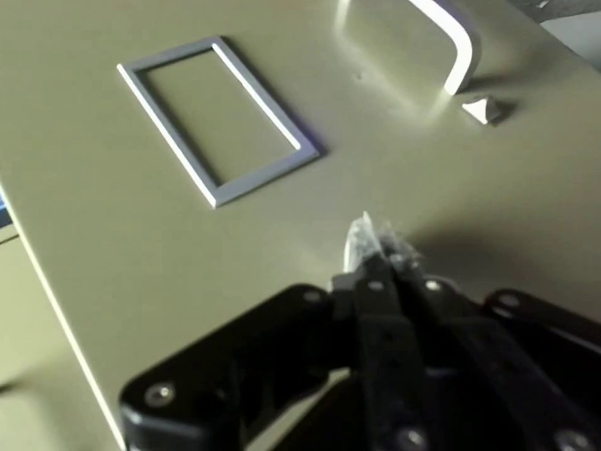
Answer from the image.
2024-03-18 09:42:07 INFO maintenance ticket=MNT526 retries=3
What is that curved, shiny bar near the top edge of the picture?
A handle

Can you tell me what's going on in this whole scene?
A black gripper reaches in from the bottom, with something whitish and crumpled at its tip. Behind it is a smooth, olive-beige surface with an empty rectangular frame, a curved shiny bar and a small shiny angular piece. The view is tilted, so everything runs diagonally.

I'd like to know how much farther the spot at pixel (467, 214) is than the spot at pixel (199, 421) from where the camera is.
125 mm

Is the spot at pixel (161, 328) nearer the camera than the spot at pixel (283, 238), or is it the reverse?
the spot at pixel (161, 328)

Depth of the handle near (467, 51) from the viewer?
230 mm

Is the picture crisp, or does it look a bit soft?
A bit soft and grainy

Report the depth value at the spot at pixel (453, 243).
201 mm

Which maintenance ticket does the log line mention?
The log line mentions ticket MNT526.

